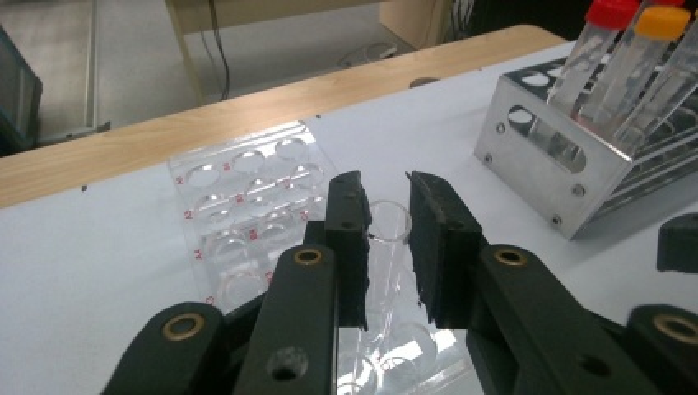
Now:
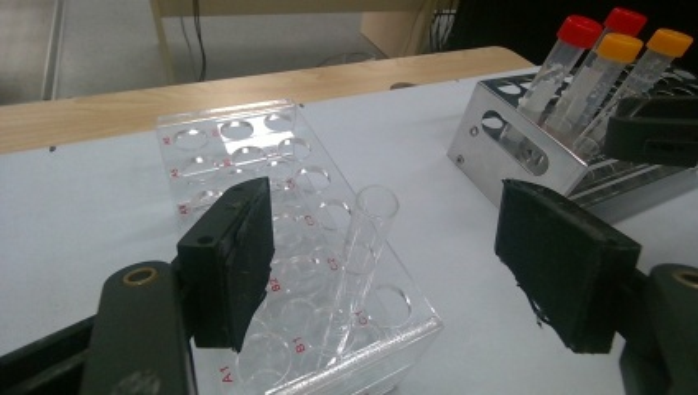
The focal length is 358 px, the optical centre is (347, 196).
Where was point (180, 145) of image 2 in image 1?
[193, 183]
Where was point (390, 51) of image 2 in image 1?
[411, 38]
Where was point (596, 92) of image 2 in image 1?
[639, 72]
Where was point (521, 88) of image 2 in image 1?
[549, 76]
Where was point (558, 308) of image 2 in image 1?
on the gripper
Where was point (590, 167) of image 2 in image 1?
[636, 161]
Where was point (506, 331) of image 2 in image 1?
hidden
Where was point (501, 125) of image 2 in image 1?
[530, 119]
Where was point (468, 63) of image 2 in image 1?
[491, 47]
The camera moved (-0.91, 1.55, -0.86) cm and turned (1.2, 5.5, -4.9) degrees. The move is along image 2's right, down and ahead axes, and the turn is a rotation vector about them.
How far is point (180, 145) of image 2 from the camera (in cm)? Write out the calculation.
Same point in image 1: (193, 183)
Lens distortion: small
Without the rotation = (193, 183) rotated by (-1.2, -5.5, 4.9) degrees = (152, 175)
Shift in y = 175 - 145 = 30 px
Pixels from centre = 175 - 196 = -21 px
Depth = (focal length × move down - pixels from centre × move ahead) / shift = (358 × 1.55 - (-21) × (-0.86)) / 30 = (554.9 - 18.06) / 30 = 536.84 / 30 = 17.9 cm
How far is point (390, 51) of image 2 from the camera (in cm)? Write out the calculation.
Same point in image 1: (411, 38)
Lens distortion: small
Without the rotation = (411, 38) rotated by (-1.2, -5.5, 4.9) degrees = (388, 53)
Shift in x = 388 - 390 = -2 px, too small to triangulate
Depth ≈ 198.3 cm
